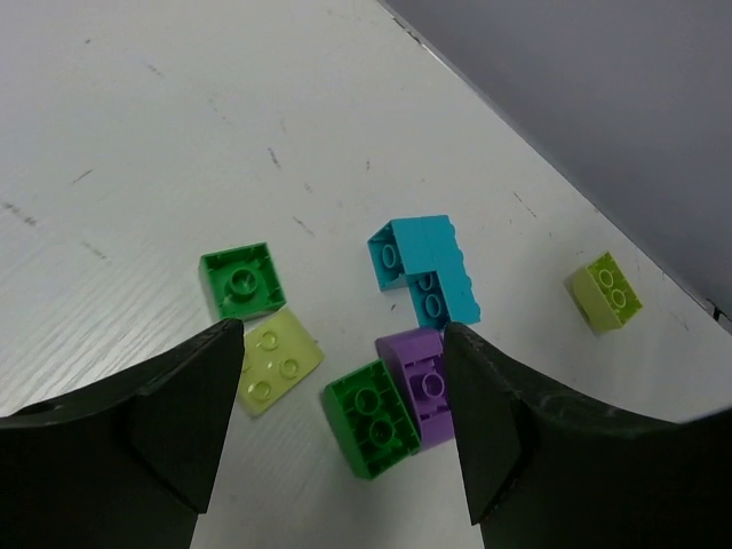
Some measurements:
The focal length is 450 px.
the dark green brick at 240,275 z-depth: 8 inches
